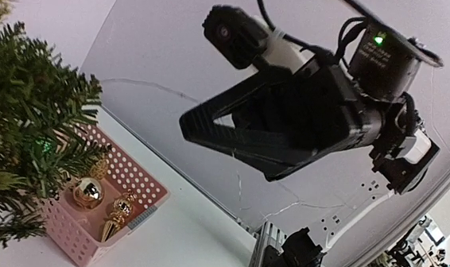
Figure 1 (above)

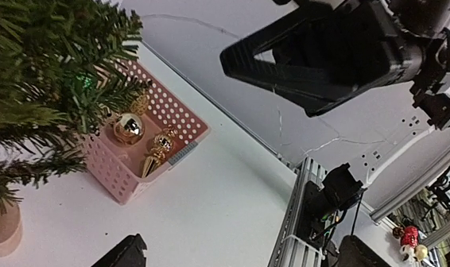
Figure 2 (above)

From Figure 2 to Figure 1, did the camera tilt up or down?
up
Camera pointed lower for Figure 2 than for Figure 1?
yes
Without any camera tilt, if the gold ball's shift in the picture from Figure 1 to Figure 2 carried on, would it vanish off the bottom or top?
top
